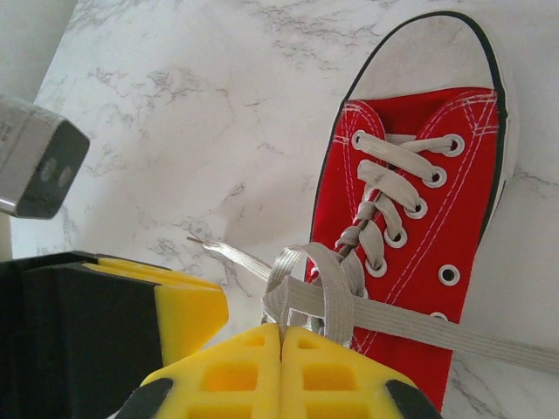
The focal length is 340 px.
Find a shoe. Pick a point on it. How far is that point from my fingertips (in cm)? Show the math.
Where the fingertips would meet: at (281, 344), depth ≈ 9.3 cm
Shoe: at (417, 168), depth ≈ 14.6 cm
Forward = object depth - fingertip depth = 14.6 - 9.3 = 5.3 cm
Right of the fingertips ≈ 5.9 cm
Down from the fingertips ≈ -5.5 cm
Total distance = sqrt(forward^2 + right^2 + down^2) = sqrt(5.3^2 + 5.9^2 + (-5.5)^2) = 9.7 cm
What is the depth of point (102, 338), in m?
0.121
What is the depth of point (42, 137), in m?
0.129
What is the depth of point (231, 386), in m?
0.074
